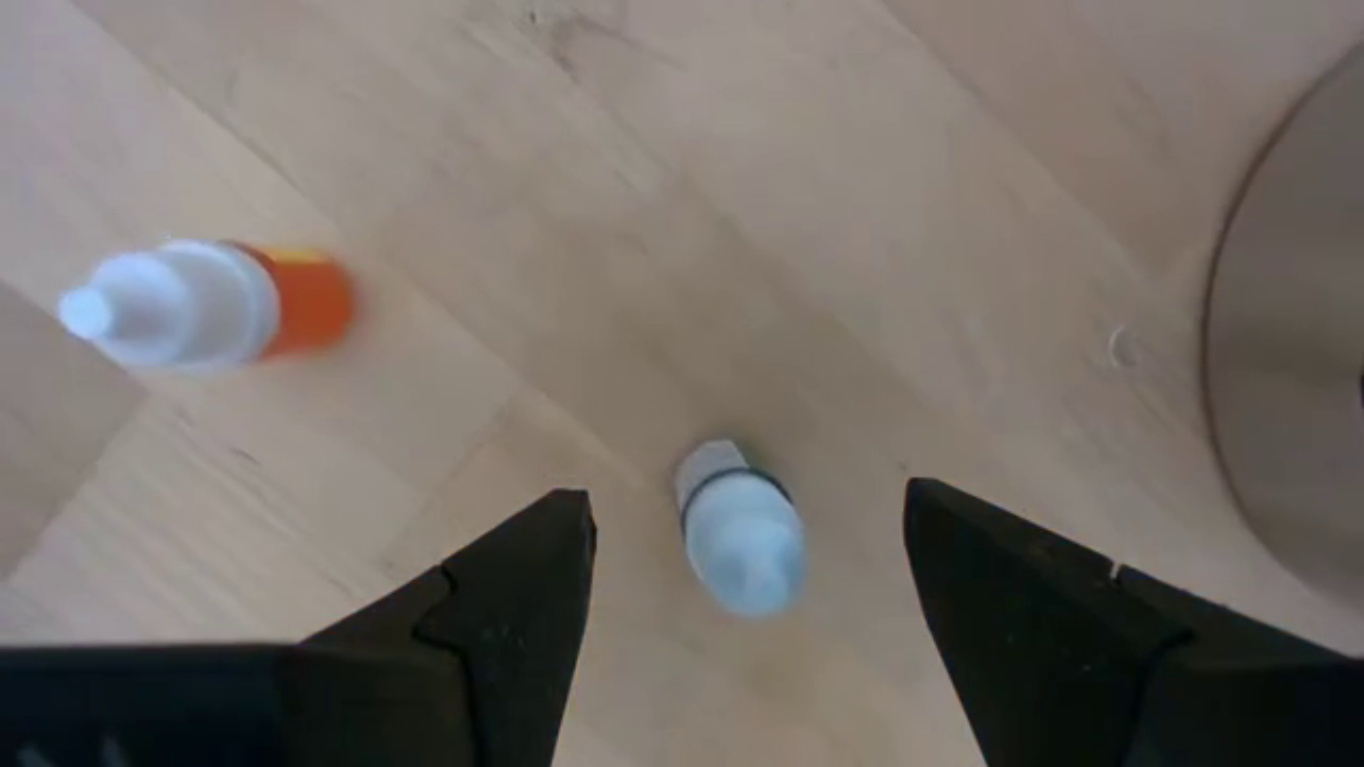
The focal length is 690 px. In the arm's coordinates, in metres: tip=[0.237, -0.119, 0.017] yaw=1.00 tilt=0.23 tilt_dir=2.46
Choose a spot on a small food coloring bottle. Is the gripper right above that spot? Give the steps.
Small food coloring bottle: at (738, 529)
Spot straight below the gripper: (750, 504)
Error right in the image ≈ -0.004 m
Error up in the image ≈ 0.002 m
Image right, in the arm's axes = (cos(yaw), sin(yaw)) = (cos(1.00), sin(1.00)) = (0.540, 0.841)
Image up, in the arm's axes = (-sin(yaw), cos(yaw)) = (-0.841, 0.540)
Move = error right × image right + error up × image up = -0.004 × (0.540, 0.841) + 0.002 × (-0.841, 0.540) = (-0.004, -0.002) m
Goal = tip + move = (0.237, -0.119) + (-0.004, -0.002) = (0.233, -0.121) m
Distance to move = √((-0.004)² + (-0.002)²) = 0.004 m
Lined up (within 0.02 m)? 0.004 < 0.02, so yes
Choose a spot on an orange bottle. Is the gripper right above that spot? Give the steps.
Orange bottle: at (197, 303)
Spot straight below the gripper: (750, 504)
Error right in the image ≈ -0.074 m
Error up in the image ≈ 0.031 m
Image right, in the arm's axes = (cos(yaw), sin(yaw)) = (cos(1.00), sin(1.00)) = (0.540, 0.841)
Image up, in the arm's axes = (-sin(yaw), cos(yaw)) = (-0.841, 0.540)
Move = error right × image right + error up × image up = -0.074 × (0.540, 0.841) + 0.031 × (-0.841, 0.540) = (-0.066, -0.045) m
Goal = tip + move = (0.237, -0.119) + (-0.066, -0.045) = (0.171, -0.164) m
Distance to move = √((-0.066)² + (-0.045)²) = 0.080 m
Lined up (within 0.02 m)? 0.080 ≥ 0.02, so no
